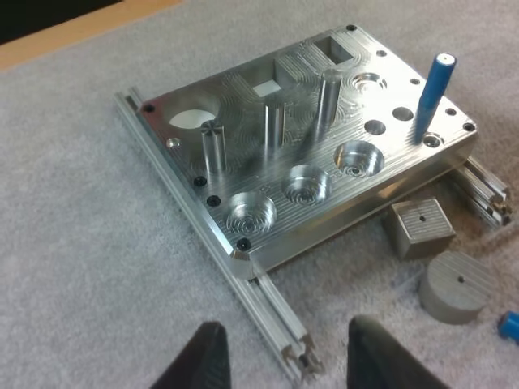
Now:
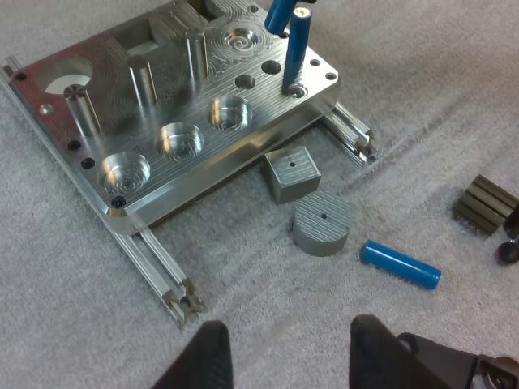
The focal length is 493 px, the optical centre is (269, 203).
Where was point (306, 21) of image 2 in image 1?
[449, 68]
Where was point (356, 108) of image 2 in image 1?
[485, 162]
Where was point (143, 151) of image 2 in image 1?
[269, 192]
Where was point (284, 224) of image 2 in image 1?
[409, 284]
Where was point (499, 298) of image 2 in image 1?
out of view
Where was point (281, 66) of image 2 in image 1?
[413, 113]
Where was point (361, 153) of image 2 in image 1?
[495, 212]
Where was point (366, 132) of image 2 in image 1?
[503, 190]
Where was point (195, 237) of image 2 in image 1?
[312, 288]
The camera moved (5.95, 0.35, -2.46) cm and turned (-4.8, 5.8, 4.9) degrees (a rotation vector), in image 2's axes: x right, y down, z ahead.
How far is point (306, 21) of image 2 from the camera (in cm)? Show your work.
Match in image 1: (449, 68)
Lens distortion: small
Corrected for the turn = (449, 68) rotated by (4.8, -5.8, -4.9) degrees = (385, 14)
Disparity in x = 385 - 306 = 79 px
Pixels from centre = 385 - 269 = 116 px
Depth = (focal length * move right - pixels from centre * move ahead) / disparity = (493 * 5.95 - 116 * (-2.46)) / 79 = (2933.35 - (-285.36)) / 79 = 3218.71 / 79 = 40.7 cm
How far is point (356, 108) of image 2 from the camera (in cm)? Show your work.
Match in image 1: (485, 162)
Lens distortion: small
Corrected for the turn = (485, 162) rotated by (4.8, -5.8, -4.9) degrees = (424, 107)
Disparity in x = 424 - 356 = 68 px
Pixels from centre = 424 - 269 = 155 px
Depth = (focal length * move right - pixels from centre * move ahead) / disparity = (493 * 5.95 - 155 * (-2.46)) / 68 = (2933.35 - (-381.3)) / 68 = 3314.65 / 68 = 48.7 cm
